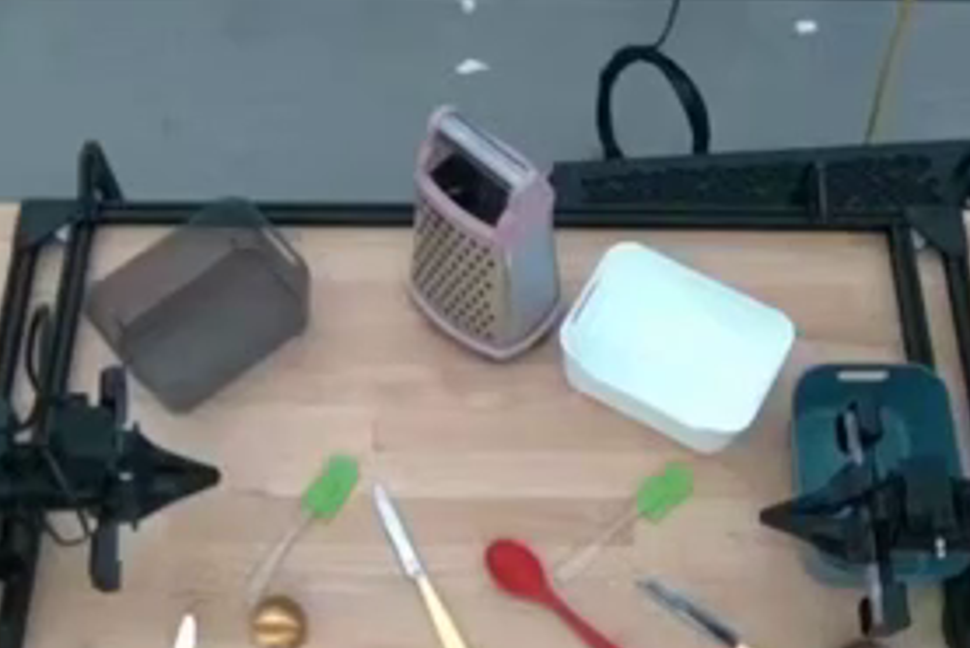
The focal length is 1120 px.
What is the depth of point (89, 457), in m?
0.82
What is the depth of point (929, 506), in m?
0.78
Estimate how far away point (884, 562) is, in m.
0.84
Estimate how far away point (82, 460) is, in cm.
82.3
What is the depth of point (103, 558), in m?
0.84
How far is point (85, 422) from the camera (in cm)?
83.3
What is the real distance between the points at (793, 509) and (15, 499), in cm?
59.8
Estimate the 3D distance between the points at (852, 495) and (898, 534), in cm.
4.3
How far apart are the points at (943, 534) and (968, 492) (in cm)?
8.0
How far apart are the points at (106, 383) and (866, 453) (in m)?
0.61
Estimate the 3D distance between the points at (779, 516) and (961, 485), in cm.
14.0
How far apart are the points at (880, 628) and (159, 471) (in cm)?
57.5
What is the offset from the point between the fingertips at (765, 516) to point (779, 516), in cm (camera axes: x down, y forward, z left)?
-0.1, -0.7, -0.9
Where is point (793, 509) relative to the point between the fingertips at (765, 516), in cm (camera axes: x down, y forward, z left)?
-0.6, -0.6, -2.0
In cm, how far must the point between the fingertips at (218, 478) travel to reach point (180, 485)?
3.5
